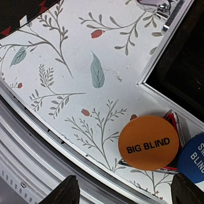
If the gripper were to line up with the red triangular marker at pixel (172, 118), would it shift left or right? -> right
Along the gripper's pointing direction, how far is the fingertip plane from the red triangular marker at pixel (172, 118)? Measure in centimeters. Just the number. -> 3.9
